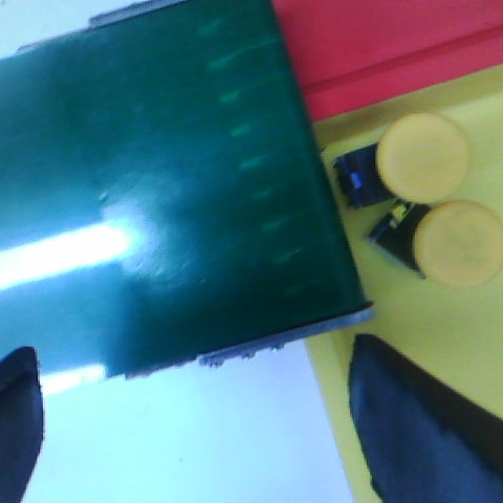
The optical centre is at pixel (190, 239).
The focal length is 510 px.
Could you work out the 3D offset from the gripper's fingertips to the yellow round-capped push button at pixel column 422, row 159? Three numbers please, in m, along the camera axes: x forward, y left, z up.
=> (0.096, -0.092, 0.064)
